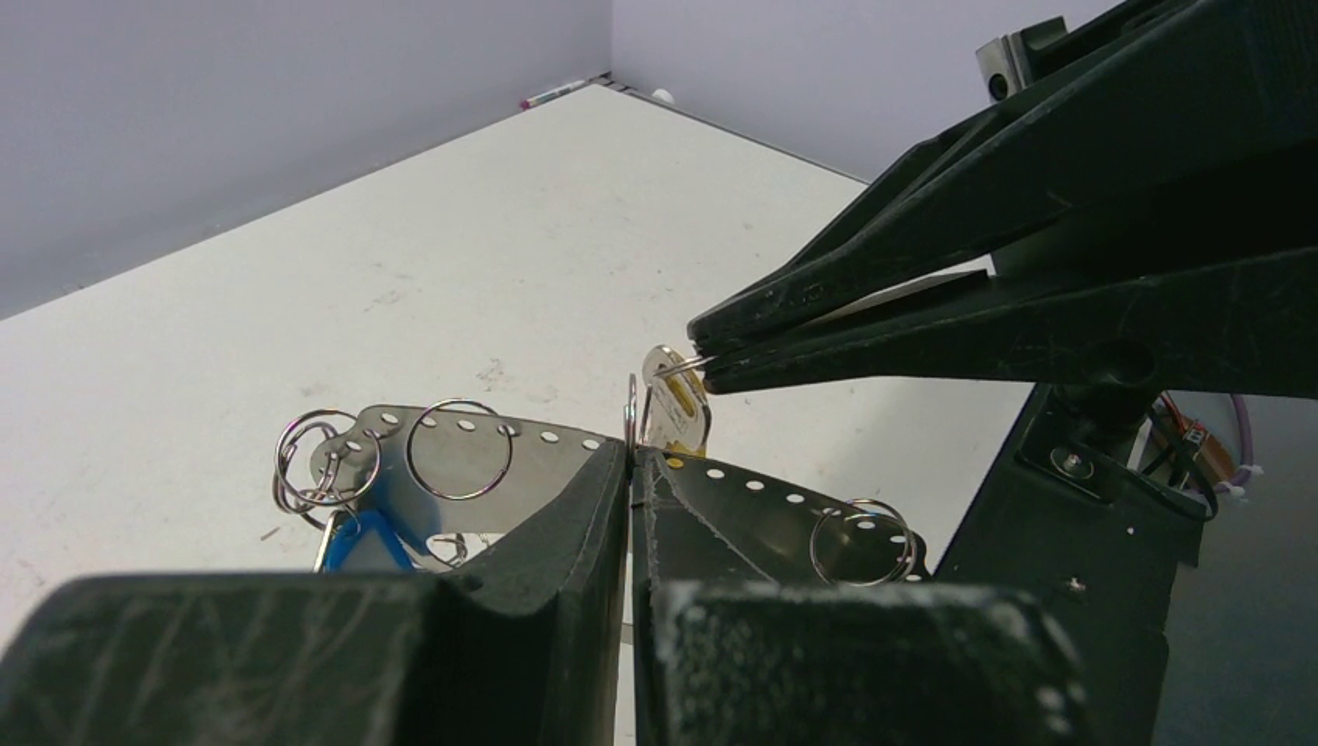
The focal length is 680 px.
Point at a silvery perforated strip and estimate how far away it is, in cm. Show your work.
Location: (459, 457)
Endpoints: (454, 532), (468, 412)
Size in pixels = √((468 − 454)² + (532 − 412)²) = 121 px
Real size ≈ 2.9 cm
Depth = focal length × real size / size in pixels = 680 × 2.9 / 121 = 16.3 cm
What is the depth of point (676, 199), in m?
0.754
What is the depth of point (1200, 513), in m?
0.475
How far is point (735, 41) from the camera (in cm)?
89.1
